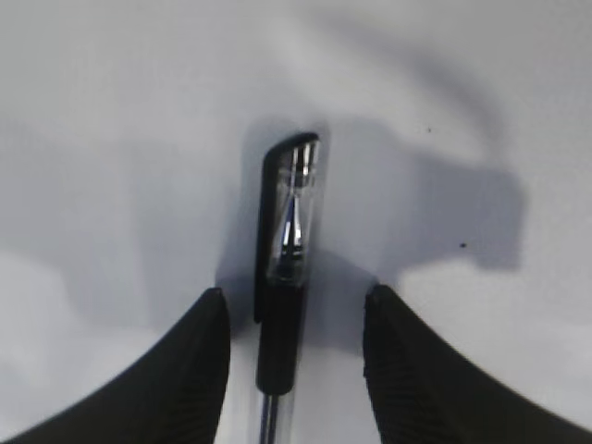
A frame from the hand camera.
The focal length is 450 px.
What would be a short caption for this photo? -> Robot gripper above a slim black-and-clear object
Estimate depth: the spot at (397, 196). No need to be exact. Write numbers in words. -> Eleven centimetres
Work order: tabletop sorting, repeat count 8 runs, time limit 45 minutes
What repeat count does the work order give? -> The repeat count is 8 runs.
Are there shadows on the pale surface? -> Yes, there are.
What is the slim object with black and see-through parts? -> It looks like a pen.
I'd like the distance from the camera to the pen at (289, 240). No need to be exact. Write numbers in words. -> Eleven centimetres
